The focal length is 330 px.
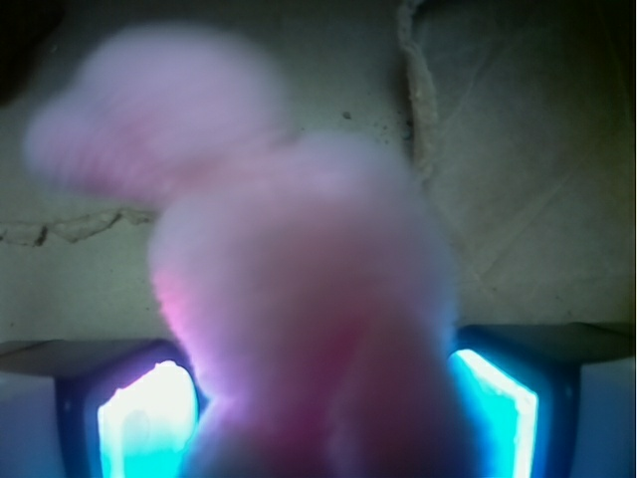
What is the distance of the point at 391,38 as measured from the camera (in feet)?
0.238

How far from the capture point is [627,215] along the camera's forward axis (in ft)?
0.219

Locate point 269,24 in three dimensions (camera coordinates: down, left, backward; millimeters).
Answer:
(-50, 8, -72)

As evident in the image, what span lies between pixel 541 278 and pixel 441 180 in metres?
0.030

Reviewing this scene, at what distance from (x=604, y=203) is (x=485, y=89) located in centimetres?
3.7

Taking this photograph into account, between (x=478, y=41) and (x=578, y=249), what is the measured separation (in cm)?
5.1

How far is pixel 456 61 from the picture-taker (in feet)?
0.232

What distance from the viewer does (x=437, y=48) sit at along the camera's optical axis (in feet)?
0.234

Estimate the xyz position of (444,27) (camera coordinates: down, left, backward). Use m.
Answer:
(-0.049, -0.032, -0.071)

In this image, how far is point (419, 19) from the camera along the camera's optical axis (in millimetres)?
72

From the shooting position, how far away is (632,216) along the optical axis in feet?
0.219

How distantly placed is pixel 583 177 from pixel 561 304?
29 mm

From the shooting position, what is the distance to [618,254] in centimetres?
6.6

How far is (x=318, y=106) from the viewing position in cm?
7.1

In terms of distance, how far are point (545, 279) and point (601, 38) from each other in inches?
2.41

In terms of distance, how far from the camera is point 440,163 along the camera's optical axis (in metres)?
0.070

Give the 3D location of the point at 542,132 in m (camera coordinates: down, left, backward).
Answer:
(-0.024, -0.053, -0.069)
